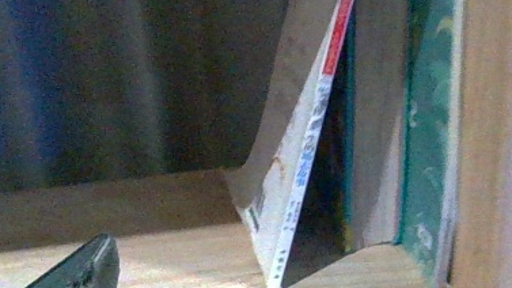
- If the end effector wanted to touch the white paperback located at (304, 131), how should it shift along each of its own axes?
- Right by 0.6cm, down by 10.5cm, forward by 24.3cm.
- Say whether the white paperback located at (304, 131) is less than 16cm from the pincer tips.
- No.
